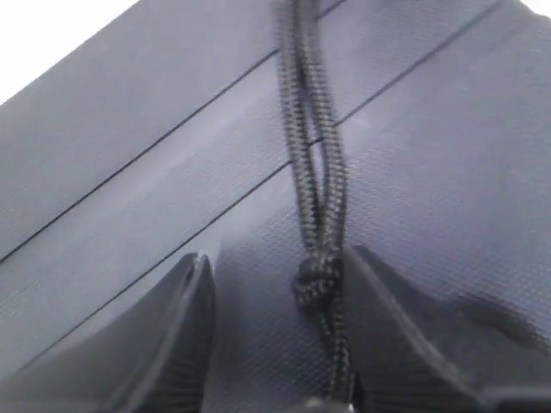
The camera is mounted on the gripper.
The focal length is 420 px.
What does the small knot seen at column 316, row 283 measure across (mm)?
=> 12 millimeters.
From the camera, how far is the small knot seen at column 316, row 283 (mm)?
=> 122 millimeters.
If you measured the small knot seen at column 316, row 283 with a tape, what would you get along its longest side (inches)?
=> 0.7 inches.
